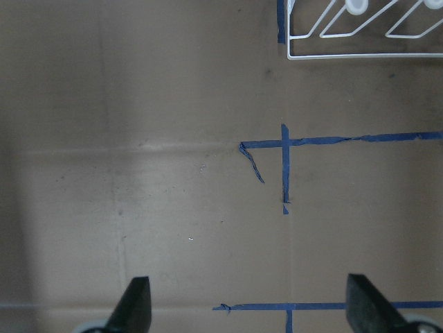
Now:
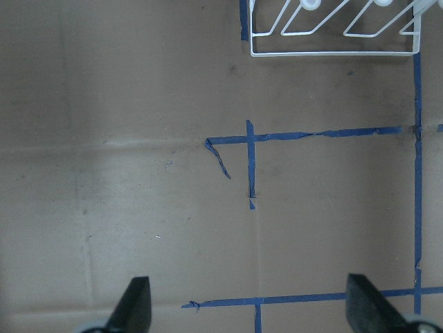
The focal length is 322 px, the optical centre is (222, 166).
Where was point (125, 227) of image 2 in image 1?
[159, 229]
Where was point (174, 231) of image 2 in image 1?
[206, 234]
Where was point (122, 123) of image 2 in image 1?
[157, 127]
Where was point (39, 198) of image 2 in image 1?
[77, 199]
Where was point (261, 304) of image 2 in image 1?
[293, 310]
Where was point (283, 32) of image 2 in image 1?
[322, 35]
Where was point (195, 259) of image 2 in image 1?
[227, 263]
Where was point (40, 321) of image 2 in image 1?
[76, 317]
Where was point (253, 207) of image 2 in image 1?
[287, 212]
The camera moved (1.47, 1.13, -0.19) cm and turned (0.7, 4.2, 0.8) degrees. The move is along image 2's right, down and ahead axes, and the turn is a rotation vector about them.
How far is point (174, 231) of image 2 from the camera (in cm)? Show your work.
Match in image 1: (206, 234)
Lens distortion: small
Corrected for the turn = (206, 234) rotated by (-0.7, -4.2, -0.8) degrees = (183, 239)
Parallax in x = 183 - 174 = 9 px, too small to triangulate
Estimated depth ≈ 46.8 cm
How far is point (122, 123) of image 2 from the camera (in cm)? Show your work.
Match in image 1: (157, 127)
Lens distortion: small
Corrected for the turn = (157, 127) rotated by (-0.7, -4.2, -0.8) degrees = (132, 131)
Parallax in x = 132 - 122 = 10 px
Pixels from centre = 132 - 222 = -90 px
Depth = (focal length · move right - pixels from centre · move ahead) / parallax = (322 · 1.47 - (-90) · (-0.19)) / 10 = (473.34 - 17.1) / 10 = 456.24 / 10 = 45.6 cm
